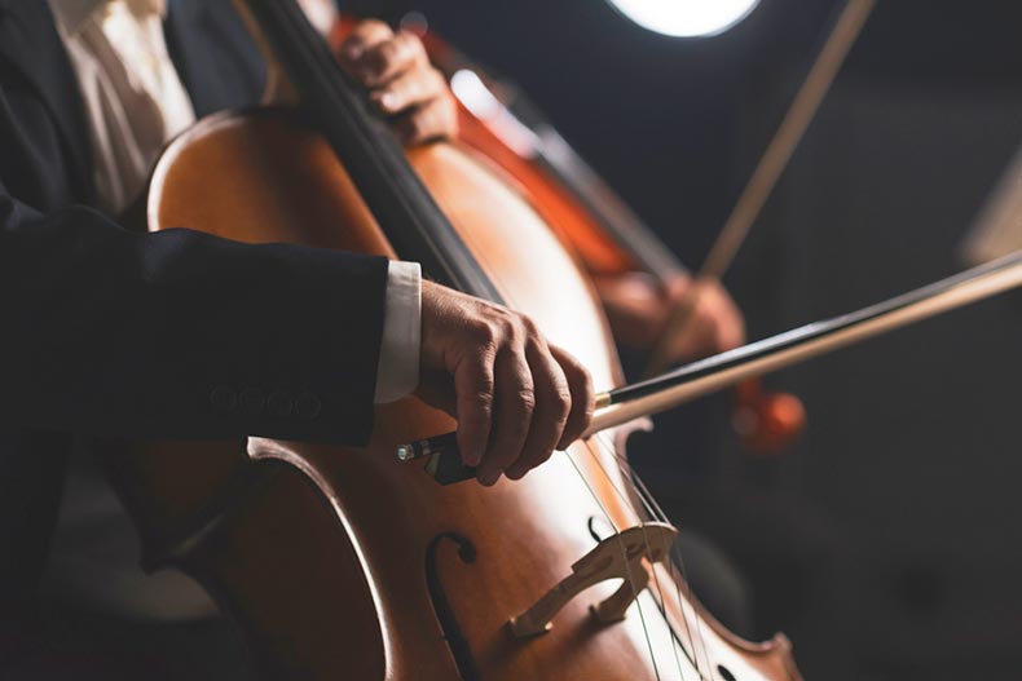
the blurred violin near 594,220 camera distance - 1373 mm
